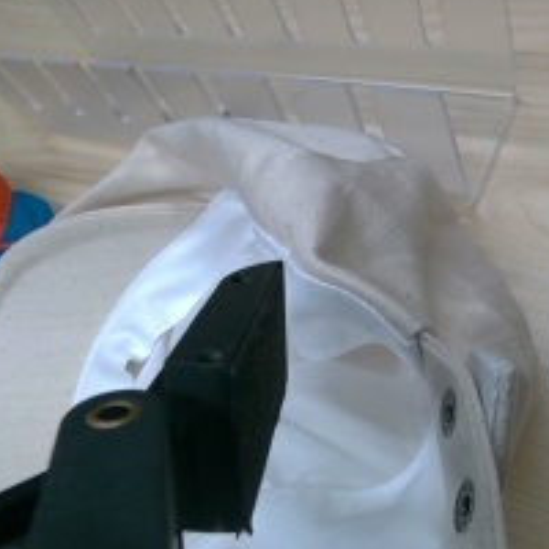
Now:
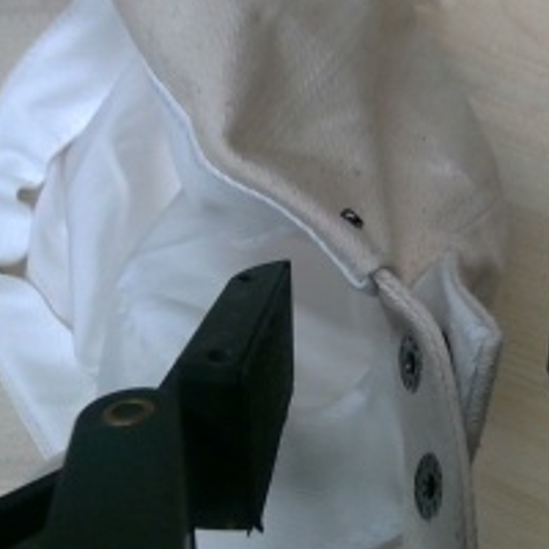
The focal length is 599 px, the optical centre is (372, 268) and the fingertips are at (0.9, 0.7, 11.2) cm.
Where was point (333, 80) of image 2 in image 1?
[392, 233]
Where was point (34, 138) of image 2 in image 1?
[148, 321]
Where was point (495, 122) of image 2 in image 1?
[526, 301]
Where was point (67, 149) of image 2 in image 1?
[171, 330]
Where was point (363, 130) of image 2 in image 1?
[413, 268]
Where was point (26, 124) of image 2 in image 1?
[143, 311]
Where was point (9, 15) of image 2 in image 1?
[149, 229]
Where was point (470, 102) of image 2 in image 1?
[503, 279]
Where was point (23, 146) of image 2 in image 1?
[137, 328]
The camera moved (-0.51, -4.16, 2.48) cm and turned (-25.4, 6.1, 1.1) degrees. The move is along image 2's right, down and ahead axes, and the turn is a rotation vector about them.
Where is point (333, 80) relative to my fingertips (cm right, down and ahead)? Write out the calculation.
Match in image 1: (392, 233)
Lens distortion: small
Corrected for the turn = (392, 233) rotated by (25.4, -6.1, -1.1) degrees = (322, -61)
Disparity in y = -61 - 80 = -141 px
Pixels from centre = -61 - 268 = -329 px
Depth = (focal length * move down - pixels from centre * move ahead) / disparity = (599 * (-4.16) - (-329) * 2.48) / (-141) = (-2491.84 - (-815.92)) / (-141) = -1675.92 / (-141) = 11.9 cm
Right of the camera = (x - centre x) * depth / focal length = (333 - 372) * 11.9 / 599 = -0.8 cm
Down from the camera = (y - centre y) * depth / focal length = (80 - 268) * 11.9 / 599 = -3.7 cm
Offset = (right, down, depth) - fingertips = (-0.8, -3.7, 11.9) - (0.9, 0.7, 11.2) = (-1.7, -4.4, 0.7) cm
Between the fingers? no
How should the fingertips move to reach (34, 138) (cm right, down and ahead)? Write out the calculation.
Match in image 1: (148, 321)
Lens distortion: small
Corrected for the turn = (148, 321) rotated by (25.4, -6.1, -1.1) degrees = (53, 47)
Disparity in y = 47 - 138 = -91 px
Pixels from centre = 47 - 268 = -221 px
Depth = (focal length * move down - pixels from centre * move ahead) / disparity = (599 * (-4.16) - (-221) * 2.48) / (-91) = (-2491.84 - (-548.08)) / (-91) = -1943.76 / (-91) = 21.4 cm
Right of the camera = (x - centre x) * depth / focal length = (34 - 372) * 21.4 / 599 = -12.1 cm
Down from the camera = (y - centre y) * depth / focal length = (138 - 268) * 21.4 / 599 = -4.6 cm
Offset = (right, down, depth) - fingertips = (-12.1, -4.6, 21.4) - (0.9, 0.7, 11.2) = (-13.0, -5.3, 10.2) cm
Between the fingers? no
